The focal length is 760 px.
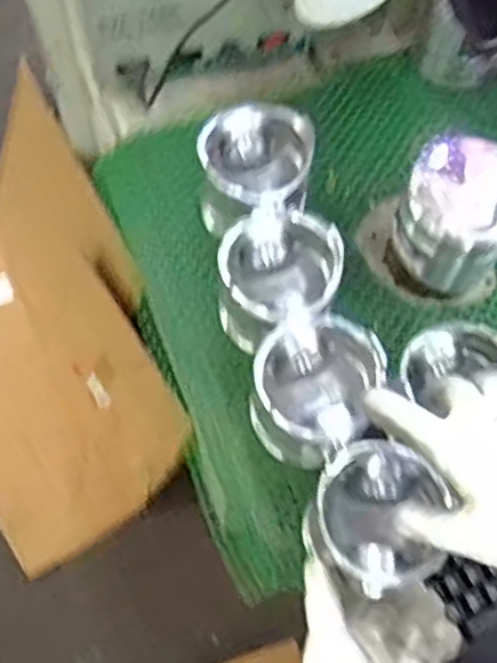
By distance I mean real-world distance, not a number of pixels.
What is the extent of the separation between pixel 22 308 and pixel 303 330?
103.9 cm

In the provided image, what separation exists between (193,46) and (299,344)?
338 mm

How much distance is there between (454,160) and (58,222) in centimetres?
92.4

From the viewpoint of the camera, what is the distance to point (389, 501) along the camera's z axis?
538mm

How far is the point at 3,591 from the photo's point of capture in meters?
1.305

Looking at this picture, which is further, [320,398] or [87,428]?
[87,428]

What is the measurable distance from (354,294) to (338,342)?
0.276ft

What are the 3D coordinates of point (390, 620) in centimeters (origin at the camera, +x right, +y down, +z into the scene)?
(10.0, 20.3, 53.9)

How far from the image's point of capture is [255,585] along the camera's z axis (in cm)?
58.1

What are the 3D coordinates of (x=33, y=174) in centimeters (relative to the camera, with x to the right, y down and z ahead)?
(-38.7, -28.4, 138.1)

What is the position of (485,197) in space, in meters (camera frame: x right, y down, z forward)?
(0.177, -0.100, 0.566)

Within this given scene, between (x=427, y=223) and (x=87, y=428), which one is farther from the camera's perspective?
(x=87, y=428)

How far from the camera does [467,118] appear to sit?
0.727 metres

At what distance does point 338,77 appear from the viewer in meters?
0.769

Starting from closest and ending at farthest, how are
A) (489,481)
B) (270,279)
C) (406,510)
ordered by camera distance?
(489,481) → (406,510) → (270,279)

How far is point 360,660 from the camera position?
1.504 feet

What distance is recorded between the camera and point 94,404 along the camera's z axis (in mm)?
1348

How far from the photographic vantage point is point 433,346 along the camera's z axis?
0.561 m

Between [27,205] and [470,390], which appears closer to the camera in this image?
[470,390]

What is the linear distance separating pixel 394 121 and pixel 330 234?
0.217 metres

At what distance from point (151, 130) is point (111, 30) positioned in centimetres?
10.8

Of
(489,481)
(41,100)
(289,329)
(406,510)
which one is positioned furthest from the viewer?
(41,100)

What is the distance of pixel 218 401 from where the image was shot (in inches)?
24.18
